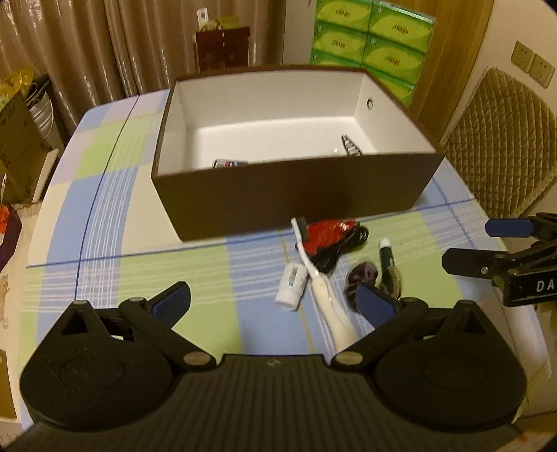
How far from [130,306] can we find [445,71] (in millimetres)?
1261

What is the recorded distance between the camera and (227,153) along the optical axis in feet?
1.306

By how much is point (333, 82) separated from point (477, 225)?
0.339 meters

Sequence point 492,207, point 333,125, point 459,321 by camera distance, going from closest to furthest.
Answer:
point 459,321 → point 333,125 → point 492,207

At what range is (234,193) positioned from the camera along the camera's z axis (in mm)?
254

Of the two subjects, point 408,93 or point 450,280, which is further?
point 408,93

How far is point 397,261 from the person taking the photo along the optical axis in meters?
0.303

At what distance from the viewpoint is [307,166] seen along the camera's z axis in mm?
239

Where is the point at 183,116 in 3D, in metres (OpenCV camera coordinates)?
(-0.159, -0.193, 0.402)

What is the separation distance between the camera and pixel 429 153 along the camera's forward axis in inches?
9.93

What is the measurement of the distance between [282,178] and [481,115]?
963 mm

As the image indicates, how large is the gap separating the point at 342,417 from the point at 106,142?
1.765 feet

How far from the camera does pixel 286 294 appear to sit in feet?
0.879

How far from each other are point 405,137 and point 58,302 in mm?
539

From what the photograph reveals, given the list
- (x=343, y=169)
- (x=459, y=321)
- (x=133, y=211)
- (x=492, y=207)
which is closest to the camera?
(x=459, y=321)

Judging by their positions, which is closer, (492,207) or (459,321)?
(459,321)

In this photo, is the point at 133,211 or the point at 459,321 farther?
the point at 133,211

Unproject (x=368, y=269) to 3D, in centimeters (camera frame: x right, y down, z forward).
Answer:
(10.1, 4.5, 27.4)

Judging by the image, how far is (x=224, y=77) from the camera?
37.0cm

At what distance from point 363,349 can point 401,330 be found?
0.057ft

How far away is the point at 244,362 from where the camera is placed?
62mm

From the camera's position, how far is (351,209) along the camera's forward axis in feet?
1.035

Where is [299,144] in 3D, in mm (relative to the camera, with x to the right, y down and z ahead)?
(36, -138, 410)
